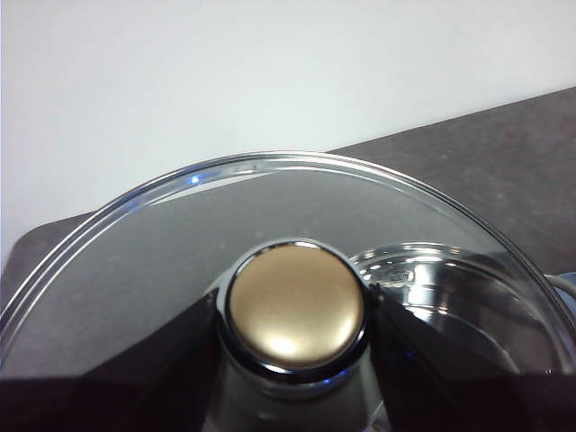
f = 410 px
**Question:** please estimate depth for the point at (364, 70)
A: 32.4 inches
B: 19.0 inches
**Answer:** A

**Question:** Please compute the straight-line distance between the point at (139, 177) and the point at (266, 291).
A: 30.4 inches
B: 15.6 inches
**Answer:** A

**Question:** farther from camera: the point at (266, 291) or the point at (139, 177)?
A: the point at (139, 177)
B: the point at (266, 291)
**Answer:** A

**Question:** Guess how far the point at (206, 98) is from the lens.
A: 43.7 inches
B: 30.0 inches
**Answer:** B

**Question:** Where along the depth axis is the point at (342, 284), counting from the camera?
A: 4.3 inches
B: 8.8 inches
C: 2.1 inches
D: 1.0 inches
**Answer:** A

